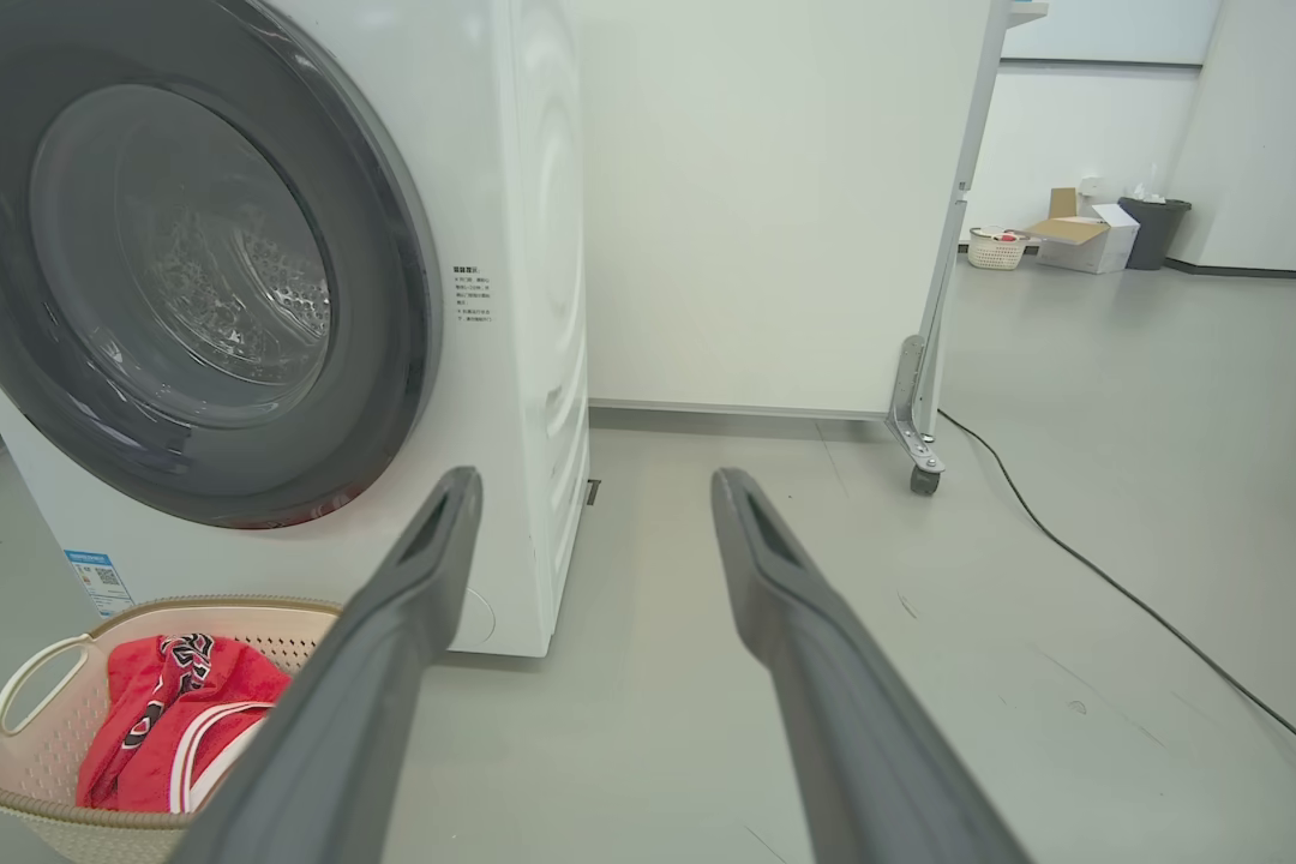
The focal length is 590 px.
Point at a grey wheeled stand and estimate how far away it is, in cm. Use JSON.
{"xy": [917, 439], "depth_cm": 111.0}
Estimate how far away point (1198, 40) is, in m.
2.25
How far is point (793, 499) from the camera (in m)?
1.07
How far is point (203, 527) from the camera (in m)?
0.68
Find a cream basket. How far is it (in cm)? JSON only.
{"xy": [27, 754], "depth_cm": 52.0}
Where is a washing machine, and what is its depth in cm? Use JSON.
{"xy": [251, 211], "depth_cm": 51.2}
